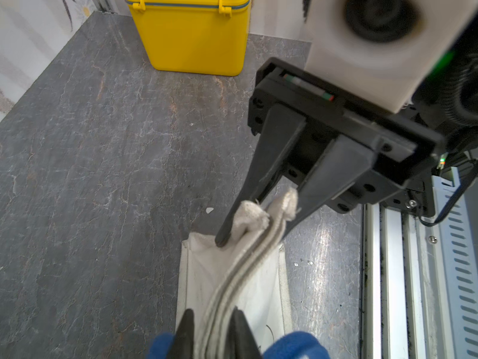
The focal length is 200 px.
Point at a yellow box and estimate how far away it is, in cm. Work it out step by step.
Location: (193, 35)
Edges: (141, 37), (246, 37)
Apparent size = 246 - 141 = 105 px
True size: about 18.8 cm
Distance = focal length * true size / apparent size = 200 * 18.8 / 105 = 35.8 cm
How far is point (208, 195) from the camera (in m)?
0.317
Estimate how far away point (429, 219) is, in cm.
28.6
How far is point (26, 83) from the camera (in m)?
0.434
